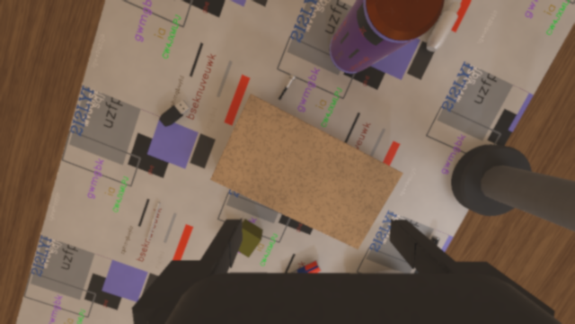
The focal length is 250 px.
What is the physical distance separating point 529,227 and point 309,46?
1626mm

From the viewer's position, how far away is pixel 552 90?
115.1 cm

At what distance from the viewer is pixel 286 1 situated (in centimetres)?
28.2

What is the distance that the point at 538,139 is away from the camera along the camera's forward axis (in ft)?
3.90

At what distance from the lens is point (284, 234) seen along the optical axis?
13.01 inches

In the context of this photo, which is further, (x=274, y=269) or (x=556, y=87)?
(x=556, y=87)

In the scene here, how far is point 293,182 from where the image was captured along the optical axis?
279 mm

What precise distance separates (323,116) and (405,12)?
15.2 centimetres

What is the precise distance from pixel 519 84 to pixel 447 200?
0.17 m

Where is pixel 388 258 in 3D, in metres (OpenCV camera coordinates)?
(0.139, 0.133, 0.341)

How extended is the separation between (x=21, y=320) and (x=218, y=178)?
36.0 centimetres

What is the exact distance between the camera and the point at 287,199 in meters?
0.28

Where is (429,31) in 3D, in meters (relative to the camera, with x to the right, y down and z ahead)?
(0.167, -0.152, 0.291)

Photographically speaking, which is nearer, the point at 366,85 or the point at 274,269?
the point at 366,85

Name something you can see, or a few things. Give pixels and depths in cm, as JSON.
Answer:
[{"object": "can", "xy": [380, 31], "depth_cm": 16.7}, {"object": "plug", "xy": [173, 113], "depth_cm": 29.1}, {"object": "bolt", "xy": [287, 86], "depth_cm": 29.2}, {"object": "box", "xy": [305, 173], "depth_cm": 27.7}, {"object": "battery", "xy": [309, 268], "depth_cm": 32.7}, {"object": "block", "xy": [250, 238], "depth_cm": 30.0}]

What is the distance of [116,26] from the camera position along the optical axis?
0.28 meters

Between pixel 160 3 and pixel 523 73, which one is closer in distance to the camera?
pixel 160 3

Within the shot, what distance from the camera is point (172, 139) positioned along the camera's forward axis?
30.5cm
